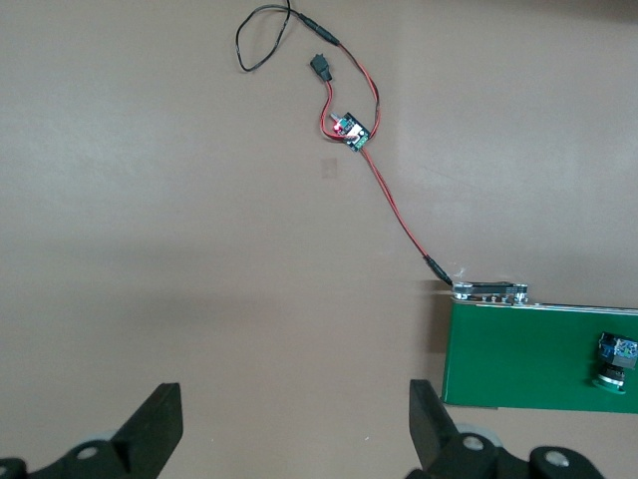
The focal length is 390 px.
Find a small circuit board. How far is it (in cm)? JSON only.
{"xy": [349, 127], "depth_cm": 56.8}
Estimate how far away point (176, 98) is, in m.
0.563
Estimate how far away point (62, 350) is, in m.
0.599
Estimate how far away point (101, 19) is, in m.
0.548
